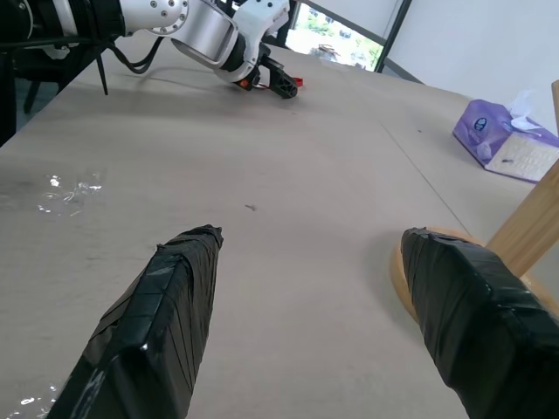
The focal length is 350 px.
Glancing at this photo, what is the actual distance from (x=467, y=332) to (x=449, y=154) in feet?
1.597

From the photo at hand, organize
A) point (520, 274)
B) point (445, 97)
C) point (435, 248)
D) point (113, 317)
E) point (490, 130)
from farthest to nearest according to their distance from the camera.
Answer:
point (445, 97), point (490, 130), point (520, 274), point (435, 248), point (113, 317)

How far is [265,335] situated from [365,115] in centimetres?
42.6

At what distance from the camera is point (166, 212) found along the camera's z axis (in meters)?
0.243

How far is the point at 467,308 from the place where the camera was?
66 mm

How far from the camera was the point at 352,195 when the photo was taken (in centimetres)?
32.3

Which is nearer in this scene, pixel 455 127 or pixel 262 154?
pixel 262 154

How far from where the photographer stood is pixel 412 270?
0.097 meters

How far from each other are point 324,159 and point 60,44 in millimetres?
264

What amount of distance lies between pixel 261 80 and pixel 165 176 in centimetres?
27.3

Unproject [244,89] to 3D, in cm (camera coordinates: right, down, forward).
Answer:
(-3.9, -16.0, 45.9)

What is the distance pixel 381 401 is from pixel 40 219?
0.224 m

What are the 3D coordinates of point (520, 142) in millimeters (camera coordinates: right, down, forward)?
(327, -88, 450)

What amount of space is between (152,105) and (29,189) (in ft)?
0.543

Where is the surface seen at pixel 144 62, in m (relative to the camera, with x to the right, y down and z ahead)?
(-0.161, -0.183, 0.426)

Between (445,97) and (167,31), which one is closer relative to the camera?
(167,31)

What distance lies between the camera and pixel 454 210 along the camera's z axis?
0.356m

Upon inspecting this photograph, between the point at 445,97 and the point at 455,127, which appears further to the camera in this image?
the point at 445,97

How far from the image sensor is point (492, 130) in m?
0.471

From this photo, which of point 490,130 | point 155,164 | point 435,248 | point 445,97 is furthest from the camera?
point 445,97

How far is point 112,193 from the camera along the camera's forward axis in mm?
246

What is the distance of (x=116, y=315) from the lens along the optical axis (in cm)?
6.1

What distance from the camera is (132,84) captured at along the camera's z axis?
1.283 ft
